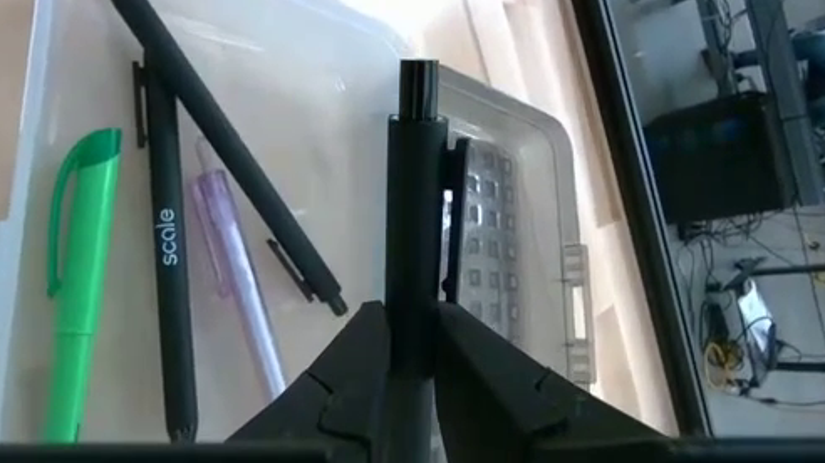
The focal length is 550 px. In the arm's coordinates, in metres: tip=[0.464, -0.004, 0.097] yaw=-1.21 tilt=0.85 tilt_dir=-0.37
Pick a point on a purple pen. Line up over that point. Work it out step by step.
Purple pen: at (238, 267)
Spot straight below the gripper: (214, 346)
Gap right in the picture ≈ 0.006 m
Gap up in the picture ≈ 0.029 m
Picture right, in the arm's axes = (cos(yaw), sin(yaw)) = (cos(-1.21), sin(-1.21)) = (0.353, -0.936)
Picture up, in the arm's axes = (-sin(yaw), cos(yaw)) = (0.936, 0.353)
Move = gap right × picture right + gap up × picture up = 0.006 × (0.353, -0.936) + 0.029 × (0.936, 0.353) = (0.029, 0.005) m
New position = tip + move = (0.464, -0.004) + (0.029, 0.005) = (0.493, 0.001) m
Distance to move = √(0.029² + 0.005²) = 0.029 m
Lined up to begin with (within 0.02 m)? 0.029 ≥ 0.02, so no
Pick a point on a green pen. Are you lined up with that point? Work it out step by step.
Green pen: at (76, 275)
Spot straight below the gripper: (214, 346)
Gap right in the picture ≈ -0.050 m
Gap up in the picture ≈ 0.019 m
Picture right, in the arm's axes = (cos(yaw), sin(yaw)) = (cos(-1.21), sin(-1.21)) = (0.353, -0.936)
Picture up, in the arm's axes = (-sin(yaw), cos(yaw)) = (0.936, 0.353)
Move = gap right × picture right + gap up × picture up = -0.050 × (0.353, -0.936) + 0.019 × (0.936, 0.353) = (0.000, 0.054) m
New position = tip + move = (0.464, -0.004) + (0.000, 0.054) = (0.464, 0.050) m
Distance to move = √(0.000² + 0.054²) = 0.054 m
Lined up (within 0.02 m)? 0.054 ≥ 0.02, so no
